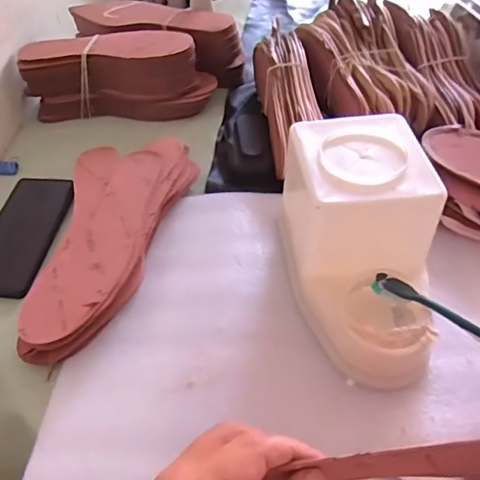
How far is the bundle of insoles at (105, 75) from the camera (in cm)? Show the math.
Edges: (22, 78), (214, 75)
Real size ≈ 26.0 cm
Size in pixels = √((214 - 22)² + (78 - 75)²) = 192 px
Focal length ≈ 500 px
Distance from the camera = focal length × real size / size in pixels = 500 × 26.0 / 192 = 67.7 cm
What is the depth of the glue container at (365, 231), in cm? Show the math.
Edges: (391, 113), (371, 388)
Real size ≈ 22.2 cm
Size in pixels = √((391 - 371)² + (388 - 113)²) = 276 px
Distance from the camera = focal length × real size / size in pixels = 500 × 22.2 / 276 = 40.2 cm
